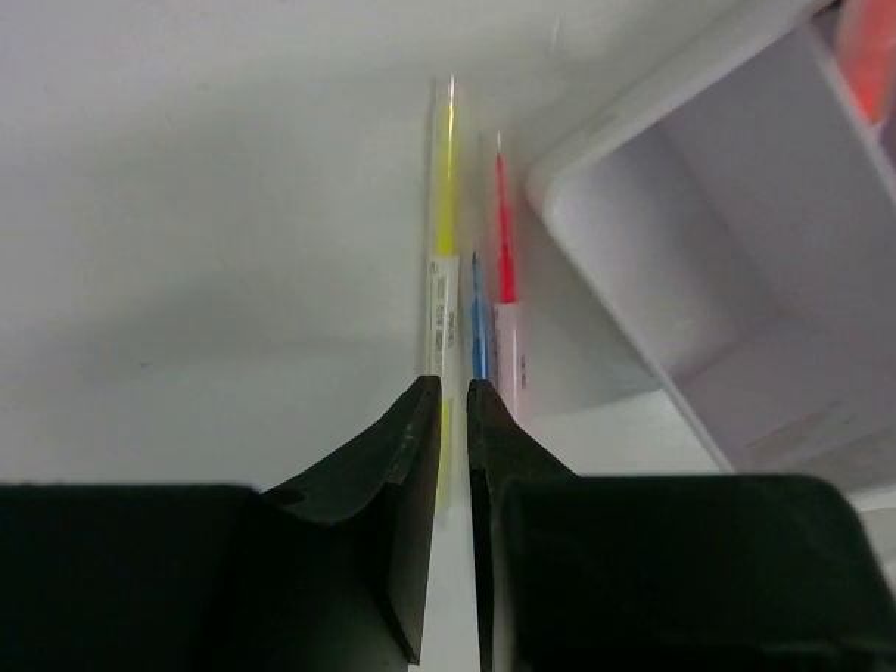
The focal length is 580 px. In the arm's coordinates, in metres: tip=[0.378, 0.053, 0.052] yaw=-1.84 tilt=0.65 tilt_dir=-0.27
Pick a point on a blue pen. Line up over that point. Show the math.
Blue pen: at (479, 304)
Spot straight below the gripper: (458, 343)
Offset right in the picture ≈ 0.007 m
Offset up in the picture ≈ 0.013 m
Picture right, in the arm's axes = (cos(yaw), sin(yaw)) = (cos(-1.84), sin(-1.84)) = (-0.266, -0.964)
Picture up, in the arm's axes = (-sin(yaw), cos(yaw)) = (0.964, -0.266)
Move = offset right · picture right + offset up · picture up = 0.007 · (-0.266, -0.964) + 0.013 · (0.964, -0.266) = (0.011, -0.010) m
Goal = tip + move = (0.378, 0.053) + (0.011, -0.010) = (0.389, 0.043) m
Distance to move = √(0.011² + (-0.010)²) = 0.015 m
Already lined up (within 0.02 m)? 0.015 < 0.02, so yes
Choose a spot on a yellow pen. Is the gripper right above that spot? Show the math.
Yellow pen: at (447, 182)
Spot straight below the gripper: (458, 343)
Offset right in the picture ≈ -0.003 m
Offset up in the picture ≈ 0.052 m
Picture right, in the arm's axes = (cos(yaw), sin(yaw)) = (cos(-1.84), sin(-1.84)) = (-0.266, -0.964)
Picture up, in the arm's axes = (-sin(yaw), cos(yaw)) = (0.964, -0.266)
Move = offset right · picture right + offset up · picture up = -0.003 · (-0.266, -0.964) + 0.052 · (0.964, -0.266) = (0.051, -0.011) m
Goal = tip + move = (0.378, 0.053) + (0.051, -0.011) = (0.429, 0.042) m
Distance to move = √(0.051² + (-0.011)²) = 0.052 m
Lined up (within 0.02 m)? 0.052 ≥ 0.02, so no
